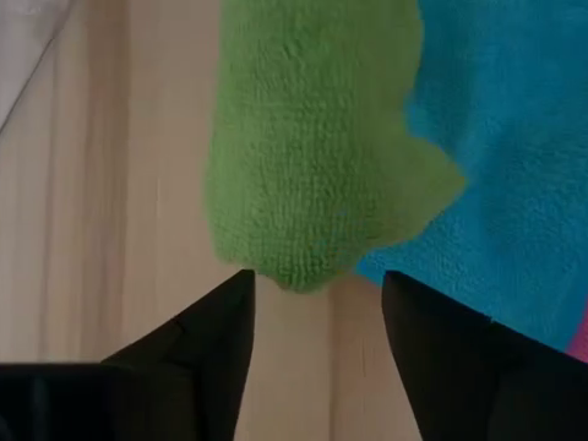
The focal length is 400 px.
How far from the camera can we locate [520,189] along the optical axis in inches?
6.16

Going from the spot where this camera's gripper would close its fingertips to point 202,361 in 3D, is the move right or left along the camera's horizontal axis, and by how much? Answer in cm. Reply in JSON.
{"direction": "left", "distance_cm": 2.3}

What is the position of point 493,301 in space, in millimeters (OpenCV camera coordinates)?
(76, 31, 152)

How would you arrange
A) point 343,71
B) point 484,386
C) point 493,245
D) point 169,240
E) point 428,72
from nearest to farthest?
point 484,386
point 343,71
point 493,245
point 428,72
point 169,240

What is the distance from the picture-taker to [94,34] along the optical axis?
23.0 centimetres

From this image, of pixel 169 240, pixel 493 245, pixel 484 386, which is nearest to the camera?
pixel 484 386

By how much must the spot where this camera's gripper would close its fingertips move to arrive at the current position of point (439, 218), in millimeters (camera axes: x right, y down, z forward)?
(54, -21, 62)

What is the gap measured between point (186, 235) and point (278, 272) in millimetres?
122

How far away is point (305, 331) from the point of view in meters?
0.197

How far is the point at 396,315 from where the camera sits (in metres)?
0.095

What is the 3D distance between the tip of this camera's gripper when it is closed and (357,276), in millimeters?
86

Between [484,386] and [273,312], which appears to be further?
[273,312]

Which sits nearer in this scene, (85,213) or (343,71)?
(343,71)

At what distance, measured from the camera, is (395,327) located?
96 millimetres

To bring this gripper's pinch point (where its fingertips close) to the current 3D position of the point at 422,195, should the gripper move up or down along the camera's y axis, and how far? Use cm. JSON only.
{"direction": "up", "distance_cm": 2.7}

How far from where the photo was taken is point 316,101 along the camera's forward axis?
9.3 cm

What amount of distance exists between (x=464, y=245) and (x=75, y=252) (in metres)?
0.202

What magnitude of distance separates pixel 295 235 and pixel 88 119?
18.5 cm

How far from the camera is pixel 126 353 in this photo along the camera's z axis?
6.3 centimetres

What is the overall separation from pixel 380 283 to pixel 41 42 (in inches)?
9.47

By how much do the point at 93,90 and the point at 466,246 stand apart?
0.215m

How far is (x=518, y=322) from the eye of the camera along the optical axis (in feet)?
0.479

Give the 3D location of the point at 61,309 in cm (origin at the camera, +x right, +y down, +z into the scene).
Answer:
(-13.1, 5.0, 22.1)

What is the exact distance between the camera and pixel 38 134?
23.1cm

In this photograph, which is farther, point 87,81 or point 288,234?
point 87,81

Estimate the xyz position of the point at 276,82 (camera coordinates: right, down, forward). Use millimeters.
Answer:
(-4, -33, 94)

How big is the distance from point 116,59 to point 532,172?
0.220 meters
